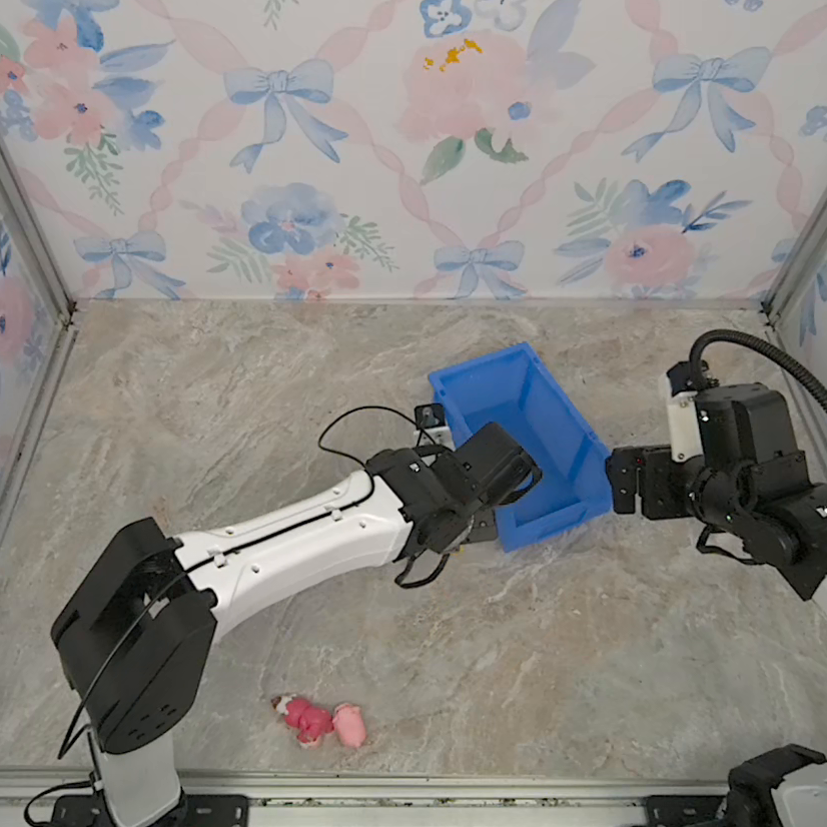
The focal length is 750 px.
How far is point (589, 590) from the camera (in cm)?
92.4
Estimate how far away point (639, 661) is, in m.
0.870
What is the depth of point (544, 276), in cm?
122.7
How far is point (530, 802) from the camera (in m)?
0.789
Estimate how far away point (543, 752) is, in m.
0.808
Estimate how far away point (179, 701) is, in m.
0.479
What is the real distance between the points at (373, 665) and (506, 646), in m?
0.157
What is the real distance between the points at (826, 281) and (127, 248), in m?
1.085
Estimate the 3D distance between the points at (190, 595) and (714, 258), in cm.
103.3
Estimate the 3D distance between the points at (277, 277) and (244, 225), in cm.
11.3
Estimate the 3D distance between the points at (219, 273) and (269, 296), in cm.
9.0
